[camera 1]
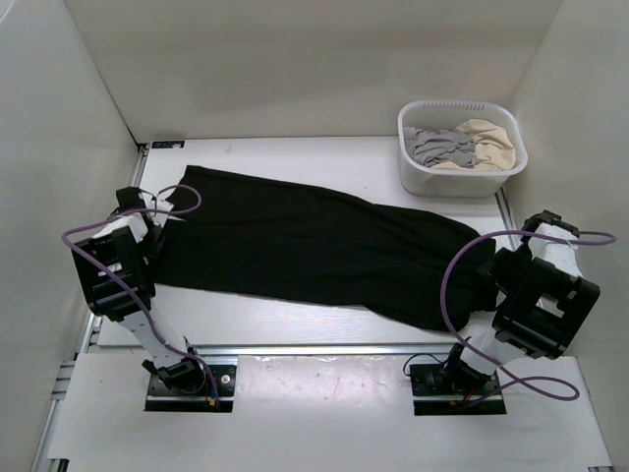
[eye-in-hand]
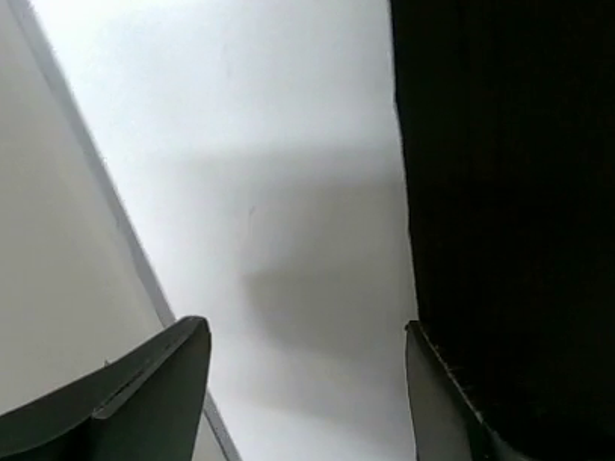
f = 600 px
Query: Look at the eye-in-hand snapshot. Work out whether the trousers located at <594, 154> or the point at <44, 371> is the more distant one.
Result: The point at <44, 371>.
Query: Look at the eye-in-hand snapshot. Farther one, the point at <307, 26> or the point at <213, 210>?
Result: The point at <213, 210>.
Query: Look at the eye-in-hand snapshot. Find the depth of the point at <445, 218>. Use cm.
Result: 12.9 cm.
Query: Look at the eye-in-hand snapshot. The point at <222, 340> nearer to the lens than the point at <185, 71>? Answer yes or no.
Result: No.
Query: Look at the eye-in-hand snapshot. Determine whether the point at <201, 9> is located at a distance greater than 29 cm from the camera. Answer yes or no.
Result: No.
